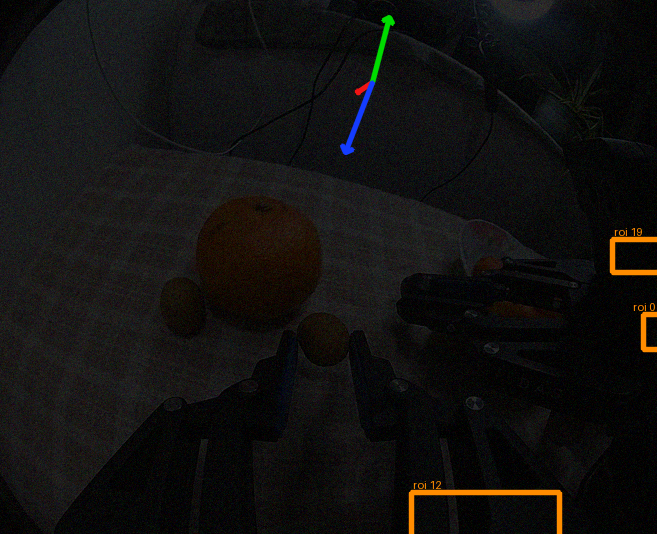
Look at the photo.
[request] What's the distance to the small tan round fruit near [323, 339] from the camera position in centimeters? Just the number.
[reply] 11.1
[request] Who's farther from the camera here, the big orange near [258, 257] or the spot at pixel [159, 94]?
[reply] spot at pixel [159, 94]
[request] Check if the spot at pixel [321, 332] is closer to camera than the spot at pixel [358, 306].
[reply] Yes
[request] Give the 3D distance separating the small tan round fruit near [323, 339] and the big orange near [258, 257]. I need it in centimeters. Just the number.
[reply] 4.8
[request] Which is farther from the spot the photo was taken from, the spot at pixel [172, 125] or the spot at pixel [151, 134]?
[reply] spot at pixel [172, 125]
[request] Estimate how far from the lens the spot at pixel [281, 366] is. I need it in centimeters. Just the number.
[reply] 9.1
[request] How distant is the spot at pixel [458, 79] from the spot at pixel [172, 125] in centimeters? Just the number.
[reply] 46.9
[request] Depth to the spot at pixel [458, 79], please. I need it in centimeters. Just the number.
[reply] 25.5
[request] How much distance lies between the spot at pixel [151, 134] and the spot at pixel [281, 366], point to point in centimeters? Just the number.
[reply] 39.6
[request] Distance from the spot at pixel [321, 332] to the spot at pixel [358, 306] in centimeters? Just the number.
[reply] 6.4
